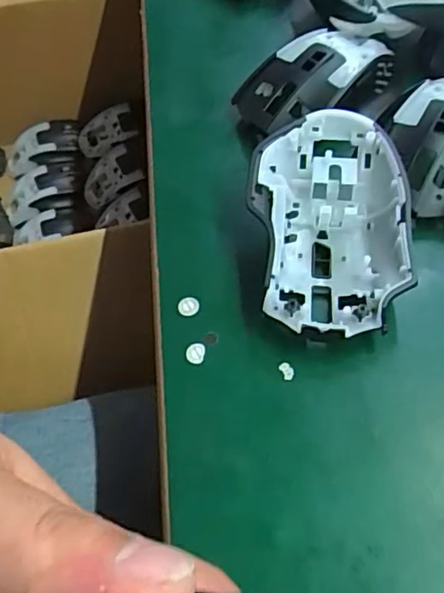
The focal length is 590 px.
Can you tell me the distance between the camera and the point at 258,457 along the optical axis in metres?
0.26

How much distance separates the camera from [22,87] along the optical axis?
28.36 inches

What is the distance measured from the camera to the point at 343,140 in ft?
0.97

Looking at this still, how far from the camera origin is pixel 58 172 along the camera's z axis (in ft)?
2.44

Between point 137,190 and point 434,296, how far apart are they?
1.482ft

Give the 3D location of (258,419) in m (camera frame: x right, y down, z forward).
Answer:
(0.016, 0.054, 0.267)

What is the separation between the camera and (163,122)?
0.37 m

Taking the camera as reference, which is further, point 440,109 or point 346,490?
point 440,109

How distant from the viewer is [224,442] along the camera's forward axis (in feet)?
0.86

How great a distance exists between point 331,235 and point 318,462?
0.373 ft

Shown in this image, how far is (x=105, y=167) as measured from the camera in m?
0.71

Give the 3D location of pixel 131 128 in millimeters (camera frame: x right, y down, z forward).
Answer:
(-115, -214, 735)

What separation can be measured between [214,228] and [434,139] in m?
0.13

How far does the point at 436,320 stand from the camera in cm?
28.4

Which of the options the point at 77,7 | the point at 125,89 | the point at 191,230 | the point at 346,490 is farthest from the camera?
the point at 125,89

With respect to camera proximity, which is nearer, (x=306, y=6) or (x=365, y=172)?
(x=365, y=172)

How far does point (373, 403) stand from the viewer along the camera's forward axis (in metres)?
0.27

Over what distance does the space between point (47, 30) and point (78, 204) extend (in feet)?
0.67

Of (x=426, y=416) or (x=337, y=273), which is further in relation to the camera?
(x=337, y=273)

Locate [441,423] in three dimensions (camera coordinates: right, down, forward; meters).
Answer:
(0.095, 0.055, 0.258)

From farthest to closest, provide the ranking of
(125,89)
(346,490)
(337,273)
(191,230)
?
(125,89), (191,230), (337,273), (346,490)

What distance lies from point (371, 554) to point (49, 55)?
2.138ft

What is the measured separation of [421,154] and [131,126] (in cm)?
51.0
